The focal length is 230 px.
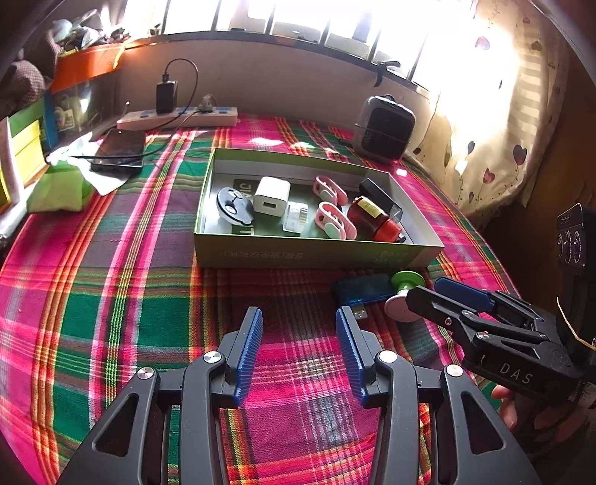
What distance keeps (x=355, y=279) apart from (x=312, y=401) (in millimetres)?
97

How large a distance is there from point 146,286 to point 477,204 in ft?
2.54

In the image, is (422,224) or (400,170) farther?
(400,170)

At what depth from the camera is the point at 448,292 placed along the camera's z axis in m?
0.17

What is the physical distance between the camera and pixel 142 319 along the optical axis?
4.96 inches

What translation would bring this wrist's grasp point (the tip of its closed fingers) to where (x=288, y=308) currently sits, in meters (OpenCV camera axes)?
(-0.006, 0.005, 0.032)

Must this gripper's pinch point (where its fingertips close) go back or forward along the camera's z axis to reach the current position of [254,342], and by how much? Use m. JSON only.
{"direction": "back", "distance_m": 0.032}

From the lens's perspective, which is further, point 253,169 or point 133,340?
point 253,169

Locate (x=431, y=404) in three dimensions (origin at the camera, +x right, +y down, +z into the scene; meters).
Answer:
(0.050, 0.056, 0.060)

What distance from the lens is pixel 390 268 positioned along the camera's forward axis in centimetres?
21.6

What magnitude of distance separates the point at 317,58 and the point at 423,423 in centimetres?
68.5

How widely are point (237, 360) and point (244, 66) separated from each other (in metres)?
0.61

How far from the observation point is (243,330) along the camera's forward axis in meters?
0.10

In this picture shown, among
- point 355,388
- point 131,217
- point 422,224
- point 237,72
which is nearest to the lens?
point 355,388

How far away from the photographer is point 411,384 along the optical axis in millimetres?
61

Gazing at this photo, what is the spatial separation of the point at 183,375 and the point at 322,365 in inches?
3.79

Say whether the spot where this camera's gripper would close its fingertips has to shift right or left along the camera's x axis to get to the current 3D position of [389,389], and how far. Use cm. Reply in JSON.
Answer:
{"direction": "right", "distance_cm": 3.1}

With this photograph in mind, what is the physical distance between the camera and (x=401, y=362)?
7.2 cm

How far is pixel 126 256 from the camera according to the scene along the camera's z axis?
15.3cm

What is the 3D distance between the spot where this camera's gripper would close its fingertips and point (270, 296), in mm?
40

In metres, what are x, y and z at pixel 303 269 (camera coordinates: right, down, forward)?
(0.005, 0.013, 0.189)

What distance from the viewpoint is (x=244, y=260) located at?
0.17 meters

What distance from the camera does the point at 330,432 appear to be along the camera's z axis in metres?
0.11

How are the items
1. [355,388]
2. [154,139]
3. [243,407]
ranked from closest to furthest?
1. [355,388]
2. [243,407]
3. [154,139]

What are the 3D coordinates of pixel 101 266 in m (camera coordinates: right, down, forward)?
(-0.163, 0.011, 0.139)

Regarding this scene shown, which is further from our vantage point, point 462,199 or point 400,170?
point 462,199

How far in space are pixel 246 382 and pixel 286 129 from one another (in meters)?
0.47
